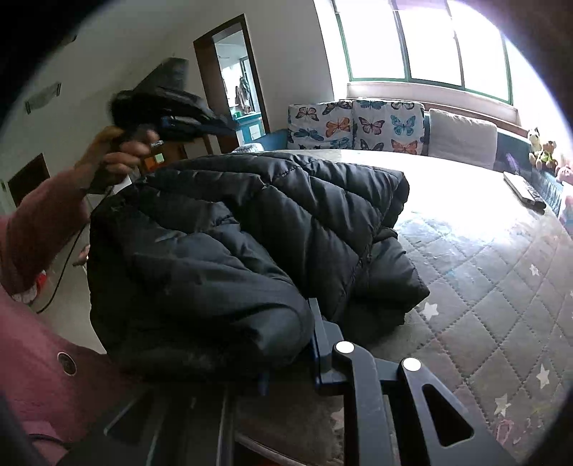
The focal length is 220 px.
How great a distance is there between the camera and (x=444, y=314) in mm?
160

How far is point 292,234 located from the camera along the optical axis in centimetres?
13.5

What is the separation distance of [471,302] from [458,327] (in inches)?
1.49

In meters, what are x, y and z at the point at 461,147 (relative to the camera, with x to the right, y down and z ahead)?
(1.363, -0.785, 1.193)

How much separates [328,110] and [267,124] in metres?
0.767

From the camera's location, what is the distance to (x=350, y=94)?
81.01 inches

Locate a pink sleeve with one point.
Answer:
(43,222)

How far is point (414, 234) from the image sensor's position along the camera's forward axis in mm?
254

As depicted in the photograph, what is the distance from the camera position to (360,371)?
0.061m

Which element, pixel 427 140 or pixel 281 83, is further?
pixel 281 83

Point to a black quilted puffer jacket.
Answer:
(250, 222)

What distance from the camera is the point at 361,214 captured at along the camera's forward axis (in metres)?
0.147

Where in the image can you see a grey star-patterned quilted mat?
(483, 286)

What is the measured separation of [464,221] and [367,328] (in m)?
0.241

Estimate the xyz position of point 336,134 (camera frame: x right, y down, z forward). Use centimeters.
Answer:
(42.4, -98.7, 170.6)

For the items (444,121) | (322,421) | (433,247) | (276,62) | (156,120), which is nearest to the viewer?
(322,421)

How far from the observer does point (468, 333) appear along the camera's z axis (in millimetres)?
132

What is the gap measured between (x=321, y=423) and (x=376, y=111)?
1959 mm

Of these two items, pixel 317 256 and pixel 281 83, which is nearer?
pixel 317 256

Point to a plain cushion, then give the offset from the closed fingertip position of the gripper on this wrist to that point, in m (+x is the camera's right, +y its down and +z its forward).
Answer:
(462, 140), offset (1.369, -0.881, 1.038)

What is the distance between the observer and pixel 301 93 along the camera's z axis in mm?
1778
